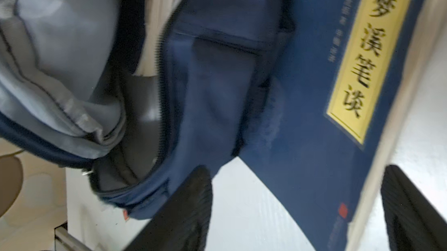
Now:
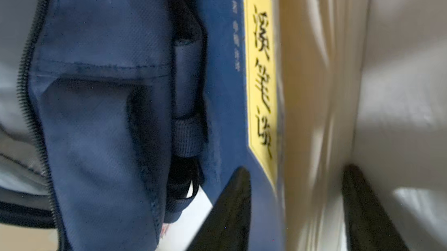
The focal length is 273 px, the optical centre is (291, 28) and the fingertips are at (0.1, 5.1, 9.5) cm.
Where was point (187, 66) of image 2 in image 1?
[280, 49]
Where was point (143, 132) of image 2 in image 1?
[250, 88]
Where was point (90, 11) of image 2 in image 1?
out of view
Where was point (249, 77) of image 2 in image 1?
[345, 66]
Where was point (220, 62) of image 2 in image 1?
[306, 54]
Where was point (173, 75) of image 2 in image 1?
[272, 52]
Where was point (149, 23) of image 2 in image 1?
[272, 14]
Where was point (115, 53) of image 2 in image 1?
[246, 29]
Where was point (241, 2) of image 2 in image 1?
[352, 19]
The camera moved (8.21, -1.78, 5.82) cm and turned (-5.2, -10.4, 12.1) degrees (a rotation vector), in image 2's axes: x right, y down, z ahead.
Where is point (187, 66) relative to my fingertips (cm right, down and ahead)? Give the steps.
In image 1: (280, 49)
Lens distortion: small
Without the rotation = (280, 49) rotated by (5.2, 10.4, -12.1) degrees = (332, 21)
Parallax in x = 332 - 187 = 145 px
Pixels from centre = 332 - 291 = 41 px
Depth = (focal length * move right - pixels from centre * move ahead) / parallax = (273 * 8.21 - 41 * 5.82) / 145 = (2241.33 - 238.62) / 145 = 2002.71 / 145 = 13.8 cm
Right of the camera = (x - centre x) * depth / focal length = (187 - 291) * 13.8 / 273 = -5.3 cm
Down from the camera = (y - centre y) * depth / focal length = (66 - 28) * 13.8 / 273 = 1.9 cm
From the fingertips = (right, down, depth) - fingertips = (-5.3, 1.9, 13.8) - (0.1, 5.1, 9.5) = (-5.4, -3.2, 4.3) cm
Would closing now pinch that exact spot? no
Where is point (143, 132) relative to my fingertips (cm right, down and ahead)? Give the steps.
In image 1: (250, 88)
Lens distortion: small
Without the rotation = (250, 88) rotated by (5.2, 10.4, -12.1) degrees = (310, 64)
Parallax in x = 310 - 143 = 167 px
Pixels from centre = 310 - 291 = 19 px
Depth = (focal length * move right - pixels from centre * move ahead) / parallax = (273 * 8.21 - 19 * 5.82) / 167 = (2241.33 - 110.58) / 167 = 2130.75 / 167 = 12.8 cm
Right of the camera ≈ -6.9 cm
Down from the camera ≈ 4.6 cm
From the fingertips = (right, down, depth) - fingertips = (-6.9, 4.6, 12.8) - (0.1, 5.1, 9.5) = (-7.0, -0.5, 3.3) cm
Would closing now pinch that exact spot? no
